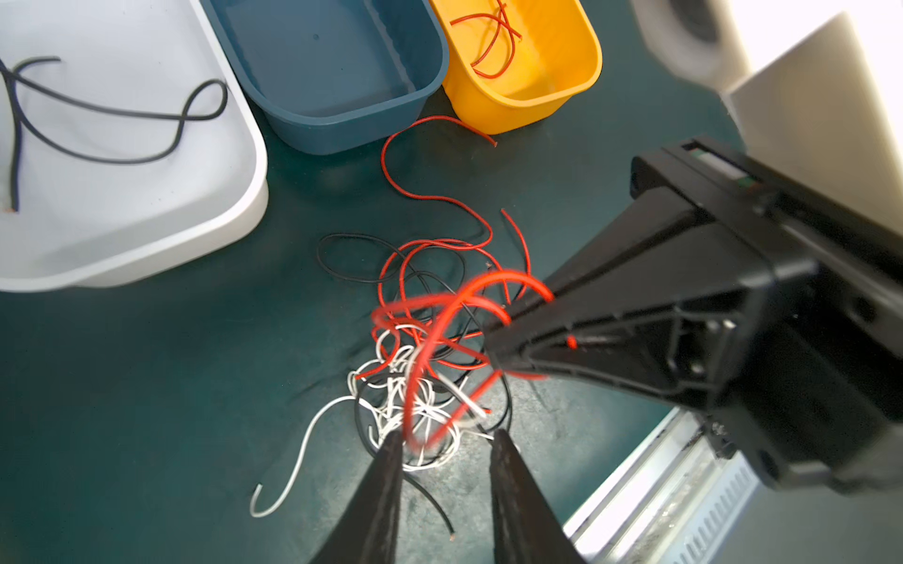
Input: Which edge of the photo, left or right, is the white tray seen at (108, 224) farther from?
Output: right
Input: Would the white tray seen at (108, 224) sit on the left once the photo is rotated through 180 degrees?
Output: no
